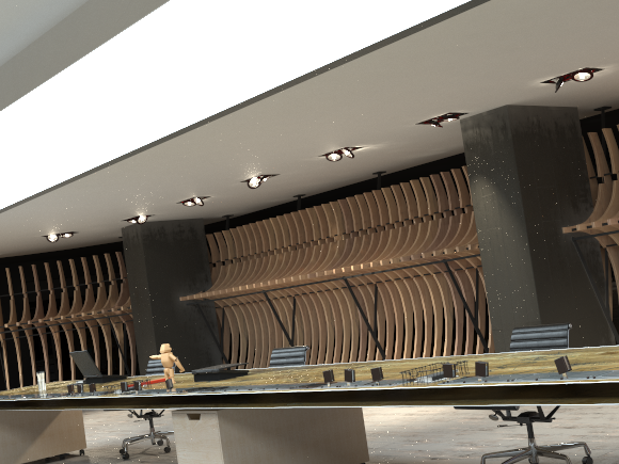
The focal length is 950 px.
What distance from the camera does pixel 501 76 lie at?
7.54 meters

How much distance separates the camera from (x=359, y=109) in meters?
8.15

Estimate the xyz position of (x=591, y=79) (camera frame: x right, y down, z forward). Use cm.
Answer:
(249, -135, 816)

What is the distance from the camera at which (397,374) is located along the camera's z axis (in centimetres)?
503

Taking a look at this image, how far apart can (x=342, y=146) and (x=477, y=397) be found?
6089 millimetres

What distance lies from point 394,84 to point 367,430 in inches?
121

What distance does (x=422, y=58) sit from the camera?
6591 millimetres

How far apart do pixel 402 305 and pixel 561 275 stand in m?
3.60

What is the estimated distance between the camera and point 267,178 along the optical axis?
11651 mm

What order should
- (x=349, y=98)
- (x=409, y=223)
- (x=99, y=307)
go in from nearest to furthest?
1. (x=349, y=98)
2. (x=409, y=223)
3. (x=99, y=307)

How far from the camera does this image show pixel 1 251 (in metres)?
16.4

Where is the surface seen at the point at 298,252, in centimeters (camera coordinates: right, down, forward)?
(-16, 30, 1397)

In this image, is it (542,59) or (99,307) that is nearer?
(542,59)

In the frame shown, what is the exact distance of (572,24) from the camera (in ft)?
20.2

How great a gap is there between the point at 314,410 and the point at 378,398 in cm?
153

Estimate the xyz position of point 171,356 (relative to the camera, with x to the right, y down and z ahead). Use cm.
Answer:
(-102, 93, 716)

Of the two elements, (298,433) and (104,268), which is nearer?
(298,433)

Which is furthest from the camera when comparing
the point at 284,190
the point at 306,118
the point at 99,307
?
the point at 99,307

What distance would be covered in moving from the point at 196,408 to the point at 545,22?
130 inches

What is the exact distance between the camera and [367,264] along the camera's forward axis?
11612mm

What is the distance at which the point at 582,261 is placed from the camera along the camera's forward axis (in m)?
9.21

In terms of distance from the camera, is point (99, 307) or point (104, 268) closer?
point (99, 307)

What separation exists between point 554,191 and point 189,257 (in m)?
7.54
